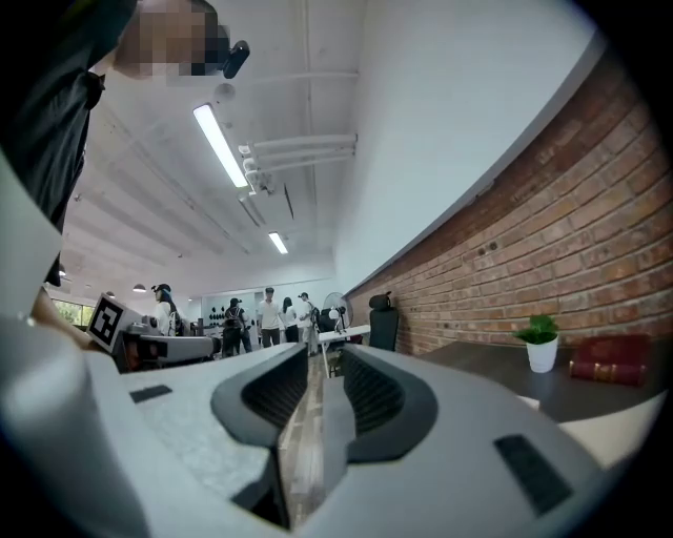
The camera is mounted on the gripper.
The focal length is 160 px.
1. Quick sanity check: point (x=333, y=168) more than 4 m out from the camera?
No.
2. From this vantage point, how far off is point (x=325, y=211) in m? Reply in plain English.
3.33 m, roughly.
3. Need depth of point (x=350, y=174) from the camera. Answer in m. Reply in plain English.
1.96 m or so.
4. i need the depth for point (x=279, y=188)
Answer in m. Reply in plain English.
Its depth is about 2.29 m.
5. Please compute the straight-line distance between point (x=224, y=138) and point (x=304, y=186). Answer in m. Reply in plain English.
Around 1.52 m, point to point.
